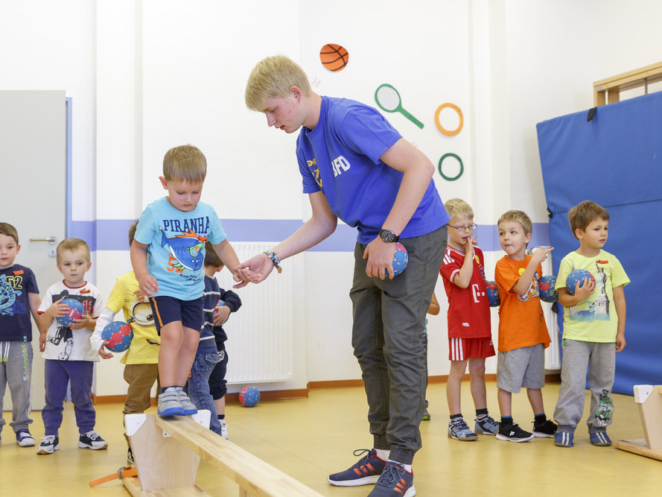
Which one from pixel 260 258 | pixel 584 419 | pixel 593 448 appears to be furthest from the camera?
pixel 584 419

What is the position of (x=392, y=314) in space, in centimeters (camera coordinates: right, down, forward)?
(20, 21, 221)

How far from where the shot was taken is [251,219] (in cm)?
488

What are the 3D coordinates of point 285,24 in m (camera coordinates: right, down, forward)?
(-0.33, -1.65, 4.97)

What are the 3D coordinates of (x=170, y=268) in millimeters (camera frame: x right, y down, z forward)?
(-585, 73, 2465)

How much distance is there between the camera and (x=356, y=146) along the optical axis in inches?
84.6

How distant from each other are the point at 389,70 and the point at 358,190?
349cm

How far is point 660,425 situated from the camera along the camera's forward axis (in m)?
3.01

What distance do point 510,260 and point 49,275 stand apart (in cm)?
298

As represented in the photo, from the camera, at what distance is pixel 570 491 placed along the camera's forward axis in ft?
7.94

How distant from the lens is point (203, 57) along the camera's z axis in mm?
4833

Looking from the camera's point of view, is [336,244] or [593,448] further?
[336,244]

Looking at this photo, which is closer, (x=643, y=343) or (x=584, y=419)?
(x=584, y=419)

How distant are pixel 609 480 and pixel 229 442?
1500mm

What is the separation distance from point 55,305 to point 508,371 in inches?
88.4

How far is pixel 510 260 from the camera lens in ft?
11.3

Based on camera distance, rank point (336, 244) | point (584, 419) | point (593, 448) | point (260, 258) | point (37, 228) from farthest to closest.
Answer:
point (336, 244), point (37, 228), point (584, 419), point (593, 448), point (260, 258)

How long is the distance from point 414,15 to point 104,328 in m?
3.96

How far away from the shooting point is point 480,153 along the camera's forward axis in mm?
5636

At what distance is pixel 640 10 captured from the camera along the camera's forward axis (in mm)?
5323

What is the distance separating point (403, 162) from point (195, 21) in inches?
129

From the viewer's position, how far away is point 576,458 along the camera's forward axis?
9.58 feet
